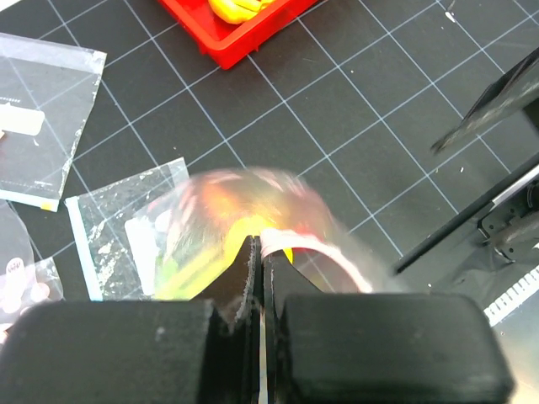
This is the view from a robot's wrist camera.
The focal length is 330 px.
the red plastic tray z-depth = 43.8 centimeters
